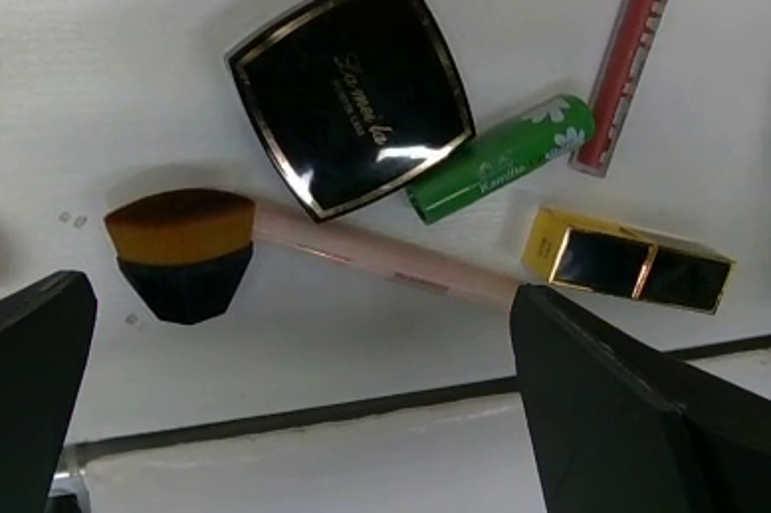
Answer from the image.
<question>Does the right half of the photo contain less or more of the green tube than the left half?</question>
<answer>more</answer>
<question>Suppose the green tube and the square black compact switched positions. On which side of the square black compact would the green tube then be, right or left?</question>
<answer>left</answer>
